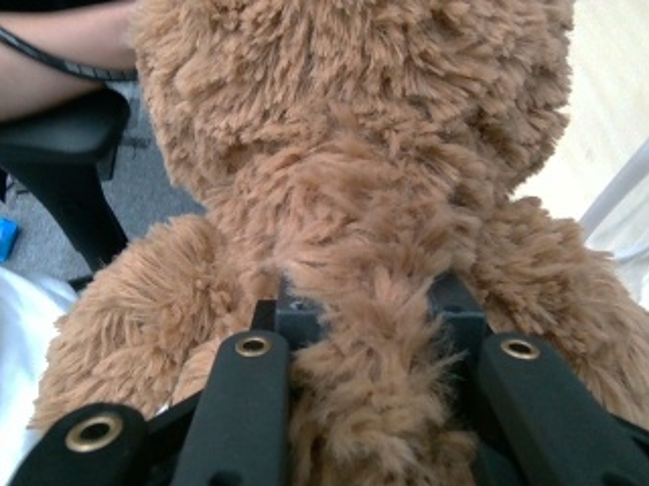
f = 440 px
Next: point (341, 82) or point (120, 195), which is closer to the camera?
Point (341, 82)
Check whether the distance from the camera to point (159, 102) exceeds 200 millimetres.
No
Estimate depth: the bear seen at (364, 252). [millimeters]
85 millimetres
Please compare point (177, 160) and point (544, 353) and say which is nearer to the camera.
Point (544, 353)
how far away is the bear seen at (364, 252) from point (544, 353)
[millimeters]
35 millimetres
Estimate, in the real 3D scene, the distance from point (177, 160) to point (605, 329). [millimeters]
109 millimetres
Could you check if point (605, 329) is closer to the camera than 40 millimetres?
No
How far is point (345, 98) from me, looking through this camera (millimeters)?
91 millimetres
